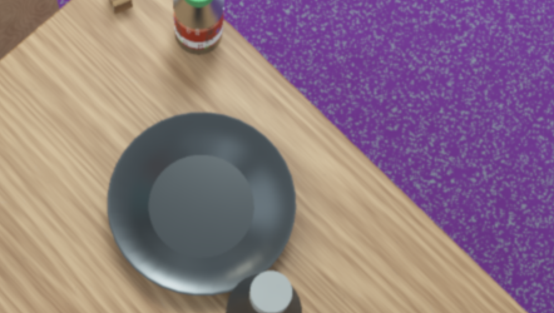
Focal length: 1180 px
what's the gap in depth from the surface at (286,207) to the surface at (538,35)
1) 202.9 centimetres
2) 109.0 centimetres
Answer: 2)
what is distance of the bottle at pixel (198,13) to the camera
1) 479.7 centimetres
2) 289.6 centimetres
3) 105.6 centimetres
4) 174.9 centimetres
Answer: 3)
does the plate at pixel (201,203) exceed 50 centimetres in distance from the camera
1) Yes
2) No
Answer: 1)
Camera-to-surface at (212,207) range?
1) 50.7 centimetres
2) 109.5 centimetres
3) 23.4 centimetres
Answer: 2)
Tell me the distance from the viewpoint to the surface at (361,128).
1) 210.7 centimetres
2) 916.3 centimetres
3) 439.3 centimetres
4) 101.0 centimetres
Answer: 1)
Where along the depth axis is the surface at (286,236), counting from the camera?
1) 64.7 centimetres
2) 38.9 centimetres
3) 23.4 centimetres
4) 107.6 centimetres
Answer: 4)
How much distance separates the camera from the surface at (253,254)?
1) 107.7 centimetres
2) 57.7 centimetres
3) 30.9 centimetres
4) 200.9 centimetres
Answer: 1)
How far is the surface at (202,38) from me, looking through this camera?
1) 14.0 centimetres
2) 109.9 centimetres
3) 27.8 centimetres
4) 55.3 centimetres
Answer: 2)
